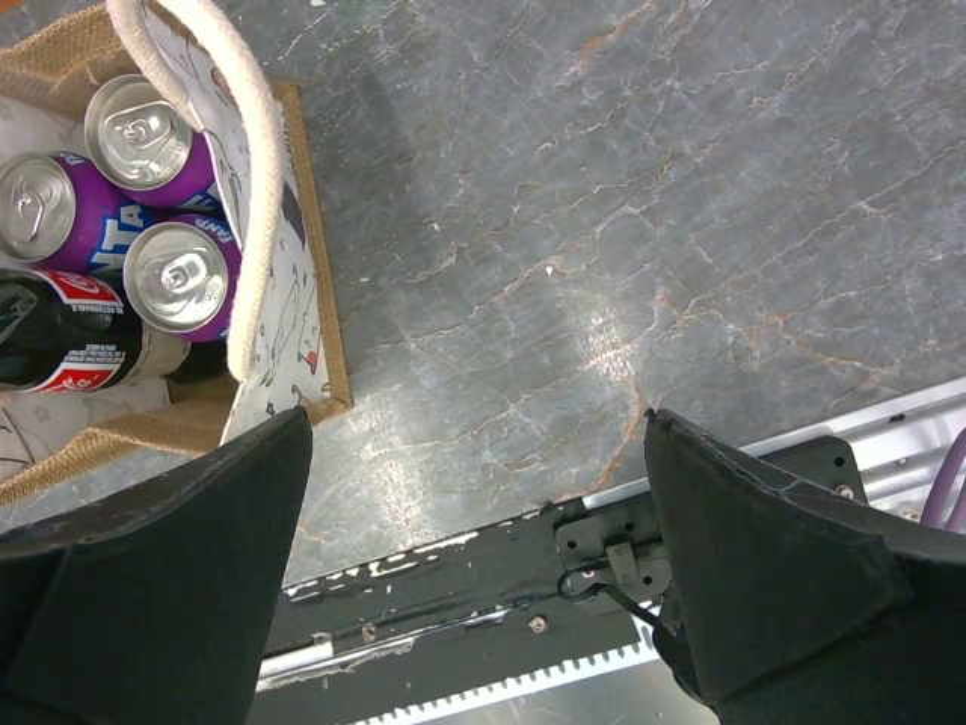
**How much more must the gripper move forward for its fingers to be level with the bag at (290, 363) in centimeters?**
12.3

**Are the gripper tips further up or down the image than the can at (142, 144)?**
down

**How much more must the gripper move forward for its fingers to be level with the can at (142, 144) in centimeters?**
17.9

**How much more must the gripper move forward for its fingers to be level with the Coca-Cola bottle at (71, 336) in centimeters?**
9.6

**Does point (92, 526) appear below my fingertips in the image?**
yes

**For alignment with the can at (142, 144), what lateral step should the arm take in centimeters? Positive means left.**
+16.2

